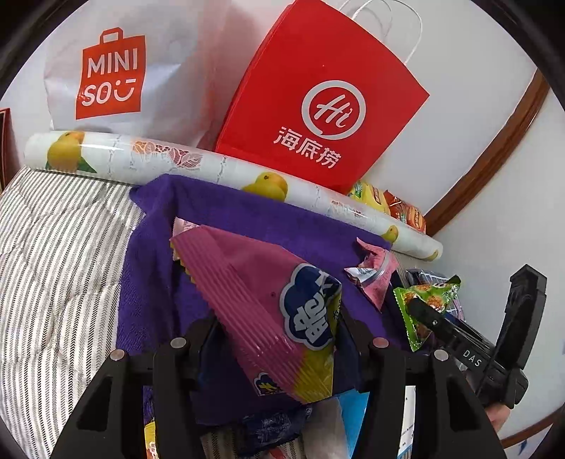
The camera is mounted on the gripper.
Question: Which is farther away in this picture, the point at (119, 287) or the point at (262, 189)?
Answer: The point at (262, 189).

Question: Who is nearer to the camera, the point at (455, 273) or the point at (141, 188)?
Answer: The point at (141, 188).

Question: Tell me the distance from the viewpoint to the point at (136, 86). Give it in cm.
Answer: Around 13.5cm.

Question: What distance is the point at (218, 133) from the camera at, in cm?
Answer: Around 27.6cm.

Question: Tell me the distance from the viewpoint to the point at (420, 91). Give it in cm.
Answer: Around 19.5cm.

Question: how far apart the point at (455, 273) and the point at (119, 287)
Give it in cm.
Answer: Around 79.4cm.

